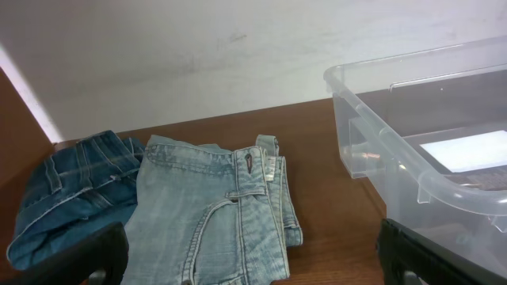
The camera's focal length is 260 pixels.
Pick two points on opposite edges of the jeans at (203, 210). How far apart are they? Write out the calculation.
True span ≈ 19.5 cm
Edges: (136, 209), (293, 212)
Span in pixels = √((293 − 136)² + (212 − 209)²) = 157 px
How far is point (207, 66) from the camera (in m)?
0.578
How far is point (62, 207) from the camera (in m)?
0.319
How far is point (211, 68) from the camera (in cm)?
58.1
